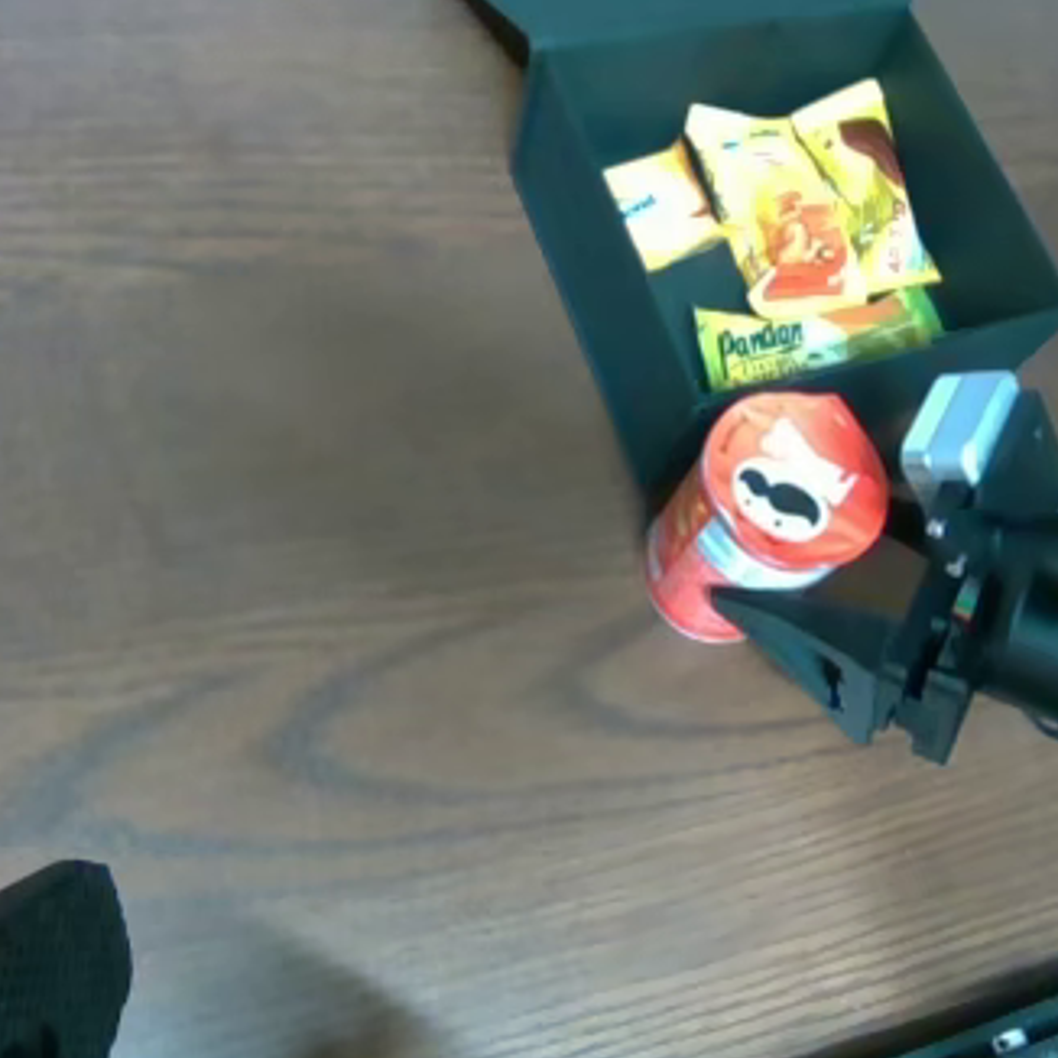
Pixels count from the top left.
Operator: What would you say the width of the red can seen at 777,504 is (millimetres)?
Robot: It's about 62 mm across.
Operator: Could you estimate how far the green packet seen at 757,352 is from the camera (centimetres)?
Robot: The green packet seen at 757,352 sits about 49 cm away.
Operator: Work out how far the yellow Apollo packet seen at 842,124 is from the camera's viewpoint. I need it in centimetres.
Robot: 53 cm, roughly.
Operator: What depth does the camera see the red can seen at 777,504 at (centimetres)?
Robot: Approximately 38 cm.
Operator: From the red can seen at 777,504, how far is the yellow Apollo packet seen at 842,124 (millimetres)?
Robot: I get 255 mm.
